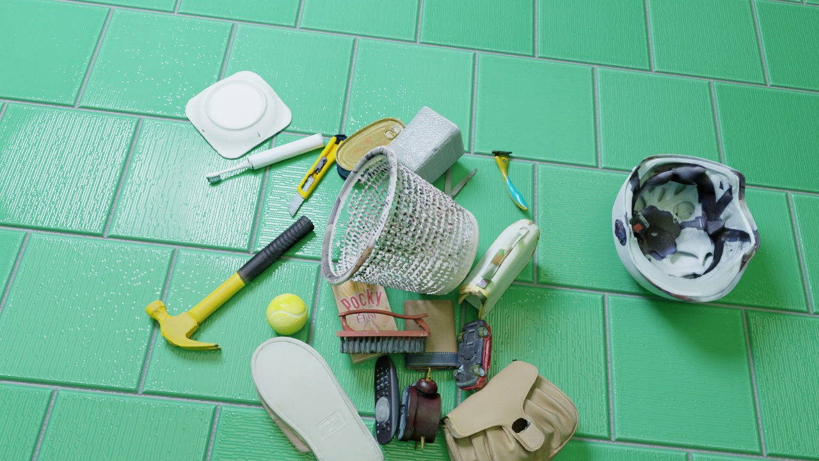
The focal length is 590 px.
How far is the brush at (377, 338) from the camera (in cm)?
91.8
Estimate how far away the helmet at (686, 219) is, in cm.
101.0
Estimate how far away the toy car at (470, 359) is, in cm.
93.8
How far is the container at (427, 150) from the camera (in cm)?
105.2
